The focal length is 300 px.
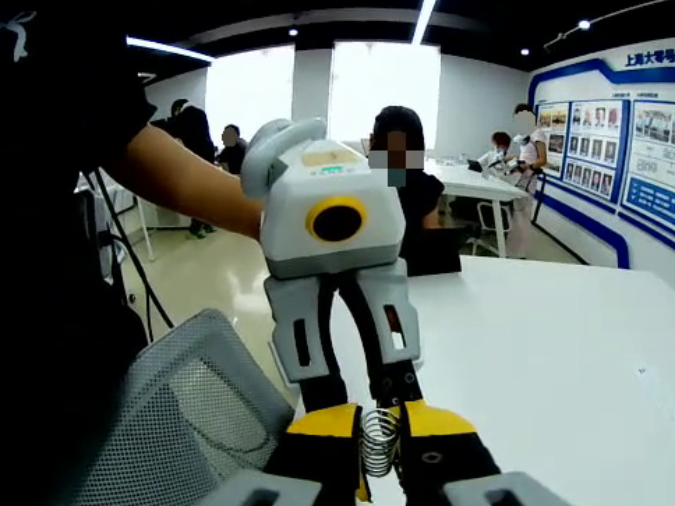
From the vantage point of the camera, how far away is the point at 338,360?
41.0 cm

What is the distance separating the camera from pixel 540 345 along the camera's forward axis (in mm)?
400

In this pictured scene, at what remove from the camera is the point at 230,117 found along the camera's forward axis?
15.732 ft

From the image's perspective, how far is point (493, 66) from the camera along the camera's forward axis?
3572 millimetres

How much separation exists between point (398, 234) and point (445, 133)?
4.742 metres

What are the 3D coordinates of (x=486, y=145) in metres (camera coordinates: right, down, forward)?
(2.323, -1.775, 4.078)

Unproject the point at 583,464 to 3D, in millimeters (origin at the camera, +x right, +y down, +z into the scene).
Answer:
(279, 253, 183)

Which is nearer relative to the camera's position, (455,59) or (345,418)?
(345,418)

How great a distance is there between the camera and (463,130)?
4087mm

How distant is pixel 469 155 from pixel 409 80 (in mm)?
1565

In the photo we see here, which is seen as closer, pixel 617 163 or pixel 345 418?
pixel 345 418

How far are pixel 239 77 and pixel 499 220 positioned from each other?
499.1 centimetres

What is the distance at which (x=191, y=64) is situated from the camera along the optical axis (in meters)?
4.522

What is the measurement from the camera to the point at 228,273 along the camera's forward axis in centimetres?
244.6

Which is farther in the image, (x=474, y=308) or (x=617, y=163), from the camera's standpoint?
(x=617, y=163)

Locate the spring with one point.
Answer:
(380, 438)

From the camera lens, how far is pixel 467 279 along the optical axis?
24.71 inches

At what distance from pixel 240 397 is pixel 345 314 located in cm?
26.9
